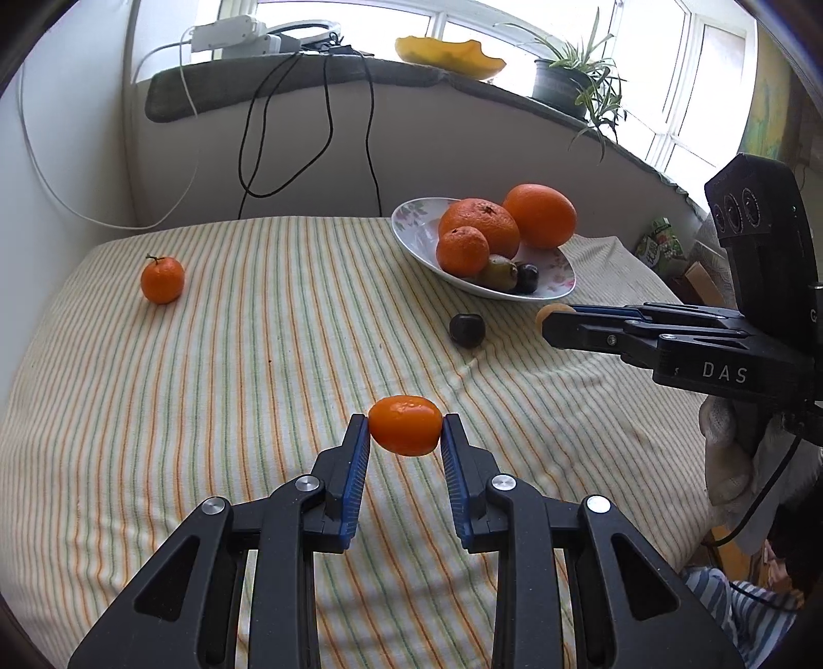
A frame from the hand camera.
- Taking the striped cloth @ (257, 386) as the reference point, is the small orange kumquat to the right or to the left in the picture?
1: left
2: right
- 2
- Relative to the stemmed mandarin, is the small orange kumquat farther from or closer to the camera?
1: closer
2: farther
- 1
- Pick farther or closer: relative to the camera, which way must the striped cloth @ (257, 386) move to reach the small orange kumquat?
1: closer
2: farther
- 1
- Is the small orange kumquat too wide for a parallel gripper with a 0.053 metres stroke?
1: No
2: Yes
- 1
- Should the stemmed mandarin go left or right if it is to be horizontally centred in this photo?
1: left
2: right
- 2
